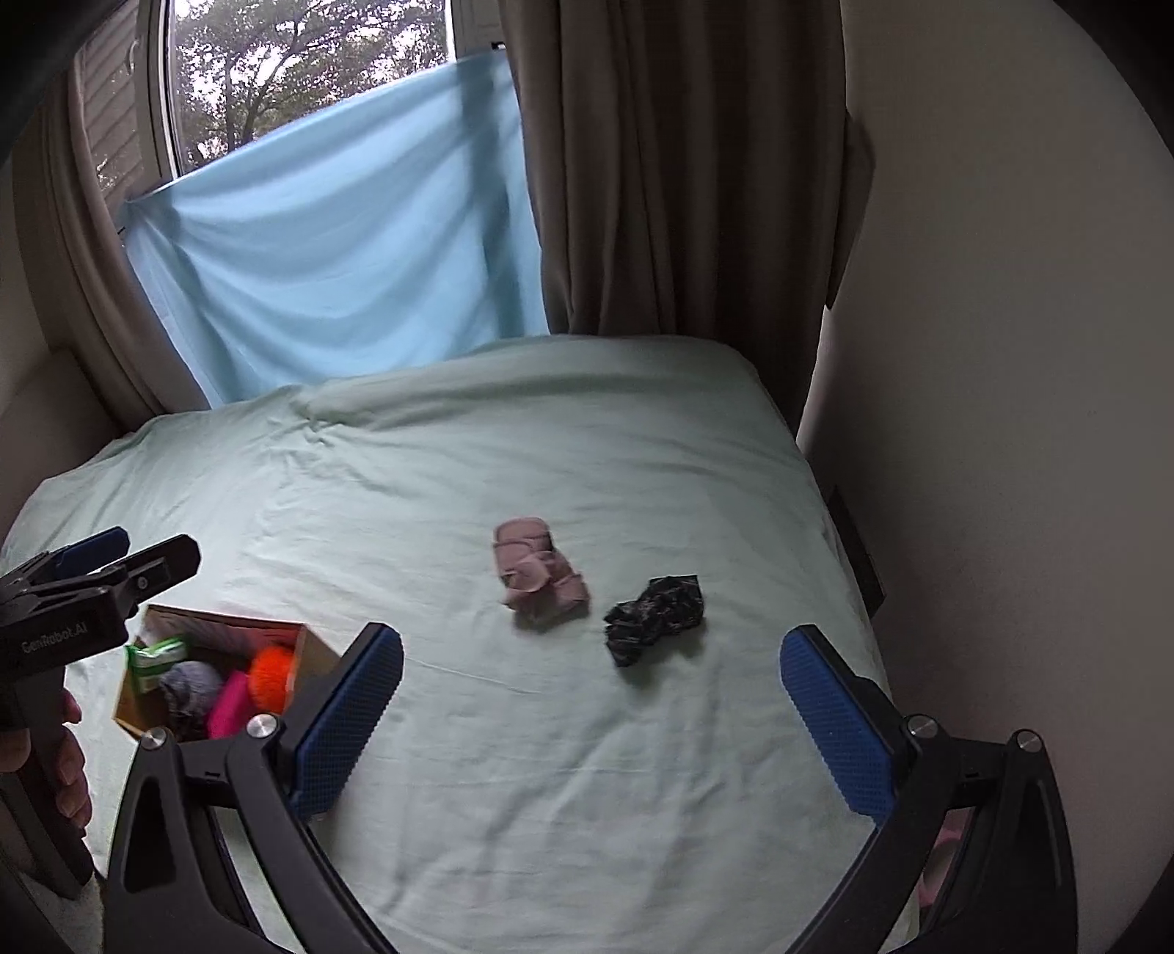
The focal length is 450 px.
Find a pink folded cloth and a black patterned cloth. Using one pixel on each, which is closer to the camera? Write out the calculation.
Pink folded cloth: pixel (540, 571), depth ≈ 41.4 cm
Black patterned cloth: pixel (651, 617), depth ≈ 37.3 cm
Compare the depths: 37.3 < 41.4
Closer: black patterned cloth
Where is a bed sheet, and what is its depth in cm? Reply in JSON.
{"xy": [587, 456], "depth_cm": 56.4}
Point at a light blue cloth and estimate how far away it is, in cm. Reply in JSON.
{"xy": [345, 235], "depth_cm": 74.8}
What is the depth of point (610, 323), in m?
0.726
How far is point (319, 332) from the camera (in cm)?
89.7
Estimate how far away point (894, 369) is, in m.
0.545
